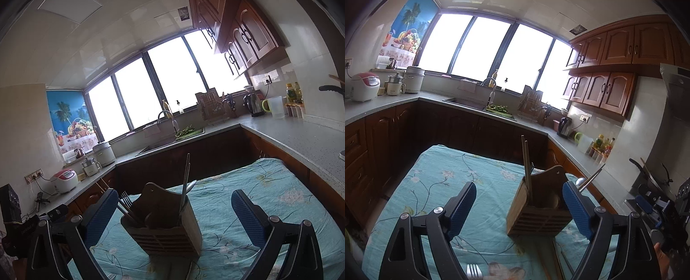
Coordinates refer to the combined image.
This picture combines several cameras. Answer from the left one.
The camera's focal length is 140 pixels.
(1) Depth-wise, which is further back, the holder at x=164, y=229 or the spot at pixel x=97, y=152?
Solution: spot at pixel x=97, y=152
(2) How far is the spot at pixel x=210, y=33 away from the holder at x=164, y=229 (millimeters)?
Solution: 1766
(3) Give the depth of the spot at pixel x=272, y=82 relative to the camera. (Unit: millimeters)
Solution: 1104
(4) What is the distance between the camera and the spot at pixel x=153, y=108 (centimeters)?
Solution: 207.7
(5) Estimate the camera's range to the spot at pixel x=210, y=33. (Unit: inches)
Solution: 47.3
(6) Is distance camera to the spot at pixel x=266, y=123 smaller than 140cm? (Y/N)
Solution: Y.
